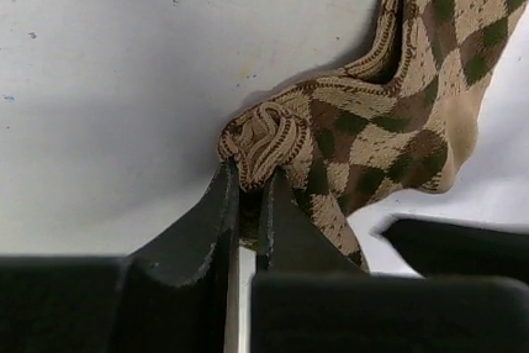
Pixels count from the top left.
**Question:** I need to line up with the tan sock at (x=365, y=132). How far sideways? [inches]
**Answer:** Right: 1.5 inches.

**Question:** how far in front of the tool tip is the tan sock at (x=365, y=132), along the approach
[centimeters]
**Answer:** About 2.6 centimeters.

